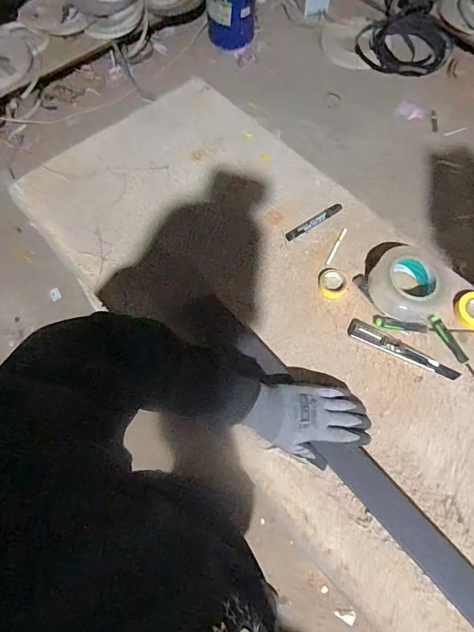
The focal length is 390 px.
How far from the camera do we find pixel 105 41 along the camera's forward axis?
85.88 inches

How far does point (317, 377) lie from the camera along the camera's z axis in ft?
2.088

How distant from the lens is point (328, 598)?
1.340 metres

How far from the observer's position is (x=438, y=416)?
0.613 m

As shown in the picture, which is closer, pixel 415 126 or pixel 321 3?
pixel 415 126

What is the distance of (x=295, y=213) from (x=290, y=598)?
4.283ft

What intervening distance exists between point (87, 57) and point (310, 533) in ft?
8.540

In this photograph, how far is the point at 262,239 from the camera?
2.450 feet

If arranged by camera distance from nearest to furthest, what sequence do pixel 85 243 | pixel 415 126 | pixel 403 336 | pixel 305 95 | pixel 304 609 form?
1. pixel 403 336
2. pixel 85 243
3. pixel 304 609
4. pixel 415 126
5. pixel 305 95

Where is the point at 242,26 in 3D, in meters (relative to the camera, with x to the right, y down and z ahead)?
(0.029, -1.627, 2.189)

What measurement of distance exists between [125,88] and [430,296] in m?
2.299

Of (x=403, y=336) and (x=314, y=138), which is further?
(x=314, y=138)

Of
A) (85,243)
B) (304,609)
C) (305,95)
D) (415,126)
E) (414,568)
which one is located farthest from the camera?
(305,95)

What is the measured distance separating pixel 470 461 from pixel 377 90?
7.265 feet

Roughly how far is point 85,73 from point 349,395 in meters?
2.456

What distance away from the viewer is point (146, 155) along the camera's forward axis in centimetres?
83.4

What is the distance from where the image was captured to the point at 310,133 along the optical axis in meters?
2.012

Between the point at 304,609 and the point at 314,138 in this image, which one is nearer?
the point at 304,609

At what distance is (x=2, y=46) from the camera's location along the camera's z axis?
2.014m

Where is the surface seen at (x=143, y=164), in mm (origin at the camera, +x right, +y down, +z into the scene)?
(-199, -320, 825)

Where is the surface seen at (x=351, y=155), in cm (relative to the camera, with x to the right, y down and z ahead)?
(56.3, -78.8, 191.1)

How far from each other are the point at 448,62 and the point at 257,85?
1.066 m

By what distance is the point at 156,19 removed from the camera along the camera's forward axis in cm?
222.8
